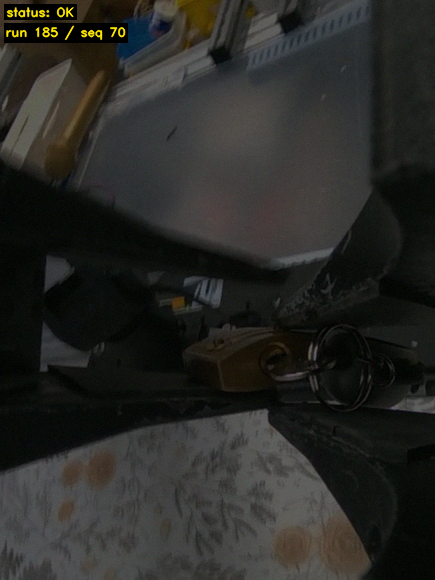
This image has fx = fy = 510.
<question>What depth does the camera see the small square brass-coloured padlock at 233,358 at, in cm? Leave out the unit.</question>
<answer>12.3</answer>
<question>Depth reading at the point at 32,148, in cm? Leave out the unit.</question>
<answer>86.6</answer>
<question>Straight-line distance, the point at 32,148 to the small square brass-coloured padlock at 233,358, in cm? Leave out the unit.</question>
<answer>83.9</answer>
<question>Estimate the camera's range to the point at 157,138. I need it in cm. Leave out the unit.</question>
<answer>78.0</answer>
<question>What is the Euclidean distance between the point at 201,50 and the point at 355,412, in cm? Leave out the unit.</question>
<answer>83.4</answer>
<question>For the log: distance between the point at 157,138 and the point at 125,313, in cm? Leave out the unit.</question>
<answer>42.1</answer>
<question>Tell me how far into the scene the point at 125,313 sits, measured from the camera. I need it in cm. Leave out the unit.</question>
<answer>43.3</answer>
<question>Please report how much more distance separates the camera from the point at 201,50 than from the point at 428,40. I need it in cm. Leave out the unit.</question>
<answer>81.3</answer>
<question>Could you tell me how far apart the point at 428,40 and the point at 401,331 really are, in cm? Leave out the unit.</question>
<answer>39.5</answer>
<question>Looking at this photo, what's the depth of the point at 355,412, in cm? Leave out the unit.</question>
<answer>11.4</answer>
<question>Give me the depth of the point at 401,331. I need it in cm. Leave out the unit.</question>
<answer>40.3</answer>
